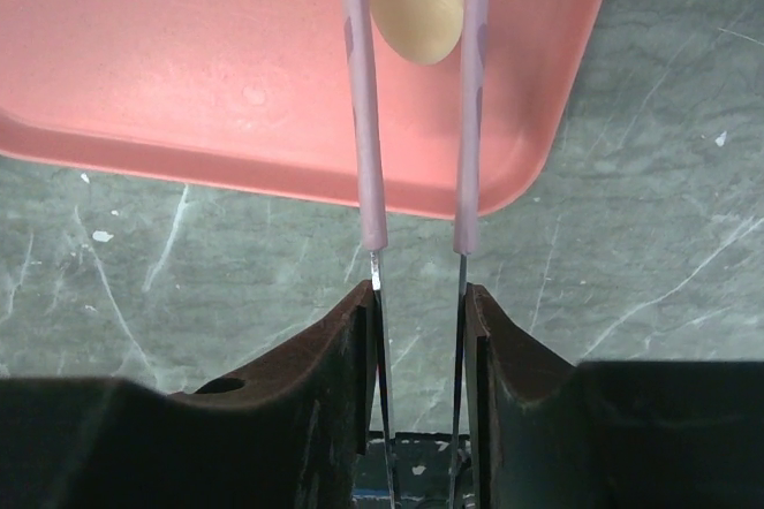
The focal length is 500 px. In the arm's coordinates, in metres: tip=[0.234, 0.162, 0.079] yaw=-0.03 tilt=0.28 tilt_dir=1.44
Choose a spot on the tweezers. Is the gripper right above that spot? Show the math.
Tweezers: at (357, 28)
Spot straight below the gripper: (425, 182)
Error right in the image ≈ -0.015 m
Error up in the image ≈ 0.072 m
Image right, in the arm's axes = (cos(yaw), sin(yaw)) = (cos(-0.03), sin(-0.03)) = (1.000, -0.030)
Image up, in the arm's axes = (-sin(yaw), cos(yaw)) = (0.030, 1.000)
Move = error right * image right + error up * image up = -0.015 * (1.000, -0.030) + 0.072 * (0.030, 1.000) = (-0.013, 0.072) m
Goal = tip + move = (0.234, 0.162) + (-0.013, 0.072) = (0.221, 0.234) m
Length of the move = sqrt((-0.013)^2 + 0.072^2) = 0.073 m
Lined up (within 0.02 m)? 0.073 >= 0.02, so no
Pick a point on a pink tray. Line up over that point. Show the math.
Pink tray: at (144, 66)
Spot straight below the gripper: (425, 182)
Error right in the image ≈ -0.099 m
Error up in the image ≈ 0.050 m
Image right, in the arm's axes = (cos(yaw), sin(yaw)) = (cos(-0.03), sin(-0.03)) = (1.000, -0.030)
Image up, in the arm's axes = (-sin(yaw), cos(yaw)) = (0.030, 1.000)
Move = error right * image right + error up * image up = -0.099 * (1.000, -0.030) + 0.050 * (0.030, 1.000) = (-0.098, 0.053) m
Goal = tip + move = (0.234, 0.162) + (-0.098, 0.053) = (0.136, 0.215) m
Length of the move = sqrt((-0.098)^2 + 0.053^2) = 0.111 m
Lined up before the move (within 0.02 m)? 0.111 >= 0.02, so no
